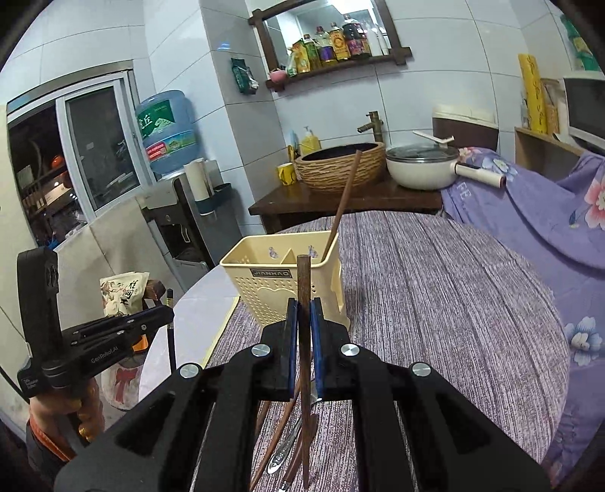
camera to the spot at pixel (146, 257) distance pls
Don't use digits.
one thousand twenty-two millimetres
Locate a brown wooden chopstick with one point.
(303, 287)
